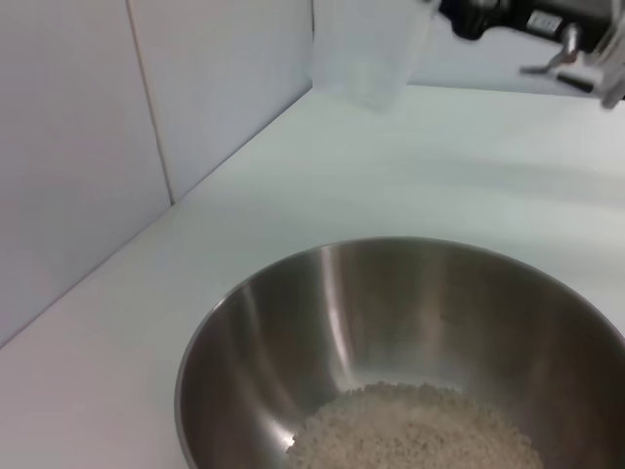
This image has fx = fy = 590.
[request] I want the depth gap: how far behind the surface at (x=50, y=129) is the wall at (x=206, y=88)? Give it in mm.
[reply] ~177 millimeters.
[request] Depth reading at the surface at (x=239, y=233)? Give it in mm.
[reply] ~561 millimeters.
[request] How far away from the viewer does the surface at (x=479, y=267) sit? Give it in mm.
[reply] ~375 millimeters.
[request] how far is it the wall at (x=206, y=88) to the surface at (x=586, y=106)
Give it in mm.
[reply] ~461 millimeters.
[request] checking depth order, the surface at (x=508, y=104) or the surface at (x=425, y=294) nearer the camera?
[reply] The surface at (x=425, y=294).
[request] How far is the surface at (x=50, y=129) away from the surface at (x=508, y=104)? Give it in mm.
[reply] ~553 millimeters.
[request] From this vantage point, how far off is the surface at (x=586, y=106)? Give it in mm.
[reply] ~737 millimeters.
